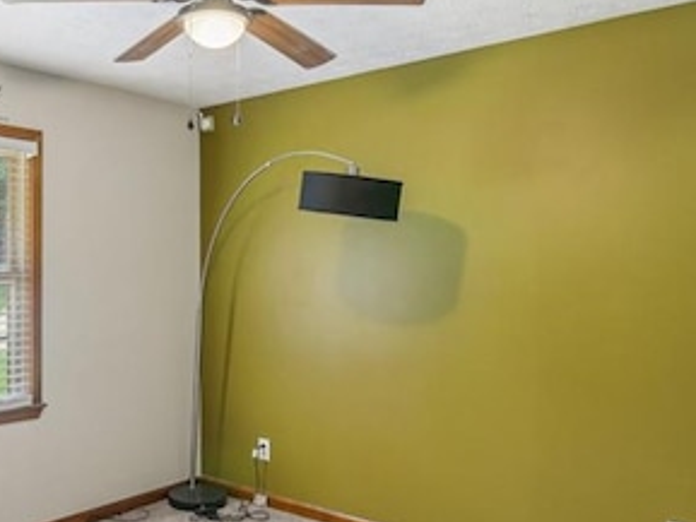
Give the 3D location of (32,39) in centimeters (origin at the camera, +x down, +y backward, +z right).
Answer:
(-102, -307, -144)

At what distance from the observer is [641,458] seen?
3.22 metres

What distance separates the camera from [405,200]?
380cm

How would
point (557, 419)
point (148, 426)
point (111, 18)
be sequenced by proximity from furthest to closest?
point (148, 426) → point (557, 419) → point (111, 18)

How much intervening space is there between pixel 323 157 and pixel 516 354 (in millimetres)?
1470

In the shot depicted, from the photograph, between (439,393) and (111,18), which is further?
(439,393)

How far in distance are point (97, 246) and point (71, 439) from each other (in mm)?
1086

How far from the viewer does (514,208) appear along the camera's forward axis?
3.52 m

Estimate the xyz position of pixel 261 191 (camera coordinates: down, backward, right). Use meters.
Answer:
(-0.42, -4.32, -0.55)

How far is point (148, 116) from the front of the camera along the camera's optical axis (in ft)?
13.8

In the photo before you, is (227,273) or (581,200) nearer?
(581,200)

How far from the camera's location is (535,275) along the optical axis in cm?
345

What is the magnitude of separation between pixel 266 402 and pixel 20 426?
144cm

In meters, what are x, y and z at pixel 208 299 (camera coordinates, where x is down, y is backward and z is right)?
(0.25, -4.54, -0.92)

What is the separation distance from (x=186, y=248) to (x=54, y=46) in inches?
64.5

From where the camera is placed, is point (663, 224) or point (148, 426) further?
point (148, 426)

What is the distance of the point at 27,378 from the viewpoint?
352cm

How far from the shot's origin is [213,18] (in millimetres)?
2167

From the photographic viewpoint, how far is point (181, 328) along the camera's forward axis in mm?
4438

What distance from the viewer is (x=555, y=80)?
3418mm

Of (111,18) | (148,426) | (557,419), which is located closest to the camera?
(111,18)

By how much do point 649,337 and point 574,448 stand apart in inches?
22.7

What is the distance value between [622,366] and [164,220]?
2605 millimetres
